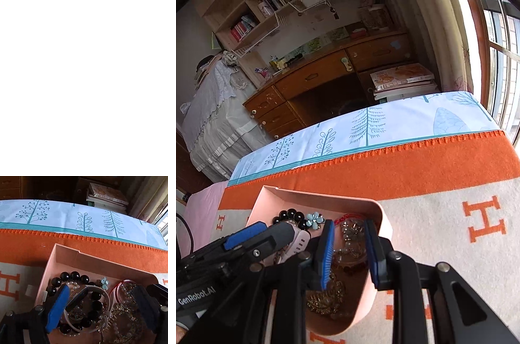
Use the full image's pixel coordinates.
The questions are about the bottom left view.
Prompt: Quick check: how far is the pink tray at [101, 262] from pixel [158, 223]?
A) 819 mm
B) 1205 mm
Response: A)

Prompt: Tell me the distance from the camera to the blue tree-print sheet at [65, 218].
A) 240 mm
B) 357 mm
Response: A)

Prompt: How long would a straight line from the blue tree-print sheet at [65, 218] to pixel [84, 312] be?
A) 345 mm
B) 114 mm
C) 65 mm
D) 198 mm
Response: D)

